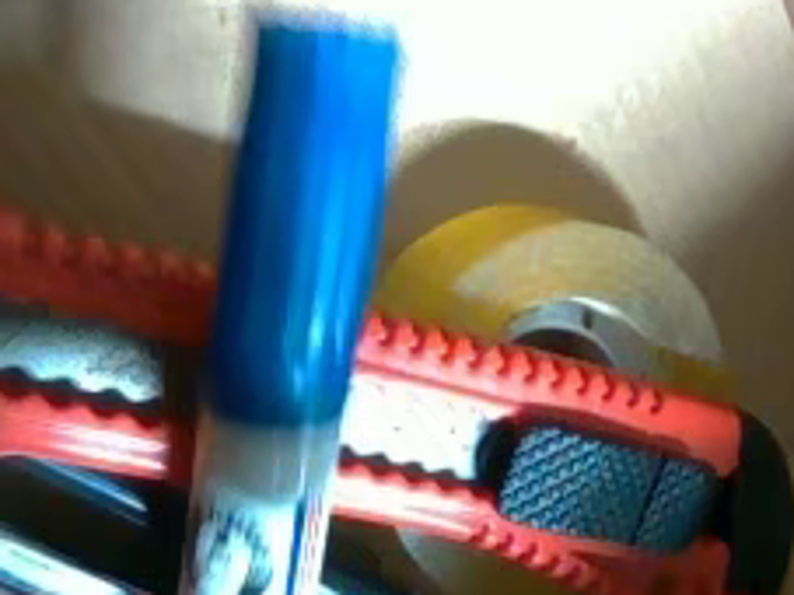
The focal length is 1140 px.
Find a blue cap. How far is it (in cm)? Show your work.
Location: (327, 64)
Endpoints: (272, 422), (334, 24)
Span in pixels = sqrt((334 - 272)^2 + (422 - 24)^2) = 403 px
True span ≈ 3.6 cm
Depth = focal length * true span / span in pixels = 1140 * 3.6 / 403 = 10.2 cm
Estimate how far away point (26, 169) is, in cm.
13.6
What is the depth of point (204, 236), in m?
0.15
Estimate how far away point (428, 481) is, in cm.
13.7
